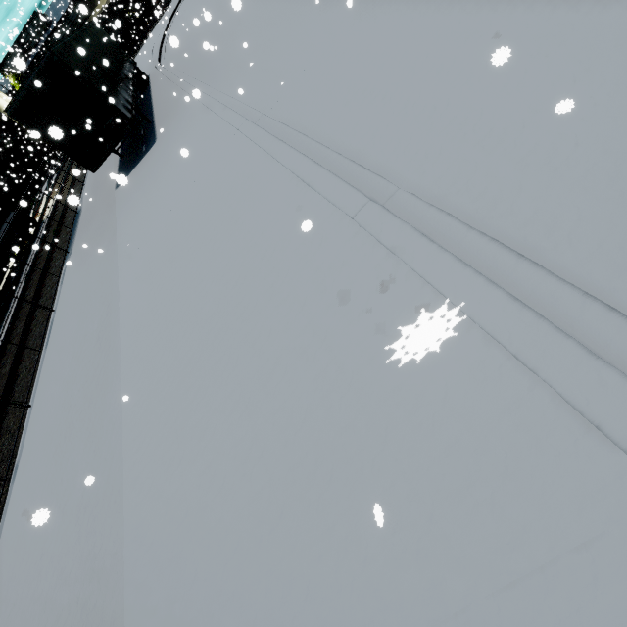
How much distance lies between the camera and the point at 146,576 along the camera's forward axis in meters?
3.66

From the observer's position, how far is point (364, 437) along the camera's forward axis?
9.38ft

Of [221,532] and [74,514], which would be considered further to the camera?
[74,514]

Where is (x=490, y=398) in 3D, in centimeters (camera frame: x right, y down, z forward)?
(137, 66, 242)

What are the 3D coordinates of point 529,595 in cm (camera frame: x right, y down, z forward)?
(131, 171, 190)

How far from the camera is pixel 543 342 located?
2.35m

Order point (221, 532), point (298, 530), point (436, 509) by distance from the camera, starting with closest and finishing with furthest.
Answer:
point (436, 509) < point (298, 530) < point (221, 532)

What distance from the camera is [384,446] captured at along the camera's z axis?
108 inches

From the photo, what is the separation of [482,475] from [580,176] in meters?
2.89

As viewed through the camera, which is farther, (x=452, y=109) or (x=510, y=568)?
(x=452, y=109)

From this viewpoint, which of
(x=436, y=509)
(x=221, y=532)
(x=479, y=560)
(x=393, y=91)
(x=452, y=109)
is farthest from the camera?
(x=393, y=91)

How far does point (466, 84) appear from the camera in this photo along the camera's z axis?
4328 millimetres

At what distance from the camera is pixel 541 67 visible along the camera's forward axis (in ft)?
12.2

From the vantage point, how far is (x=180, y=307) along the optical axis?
19.1 ft

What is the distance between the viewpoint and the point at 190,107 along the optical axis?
11.7m

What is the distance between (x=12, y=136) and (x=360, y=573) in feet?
201

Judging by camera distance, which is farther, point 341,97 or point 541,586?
point 341,97

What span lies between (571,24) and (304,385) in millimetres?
5316

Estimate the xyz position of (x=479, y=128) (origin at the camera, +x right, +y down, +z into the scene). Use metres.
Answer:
(2.06, -2.29, 3.89)

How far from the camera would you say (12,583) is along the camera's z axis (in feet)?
18.4

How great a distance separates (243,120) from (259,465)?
796cm

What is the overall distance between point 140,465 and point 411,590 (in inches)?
157

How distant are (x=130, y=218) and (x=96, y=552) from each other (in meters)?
8.91
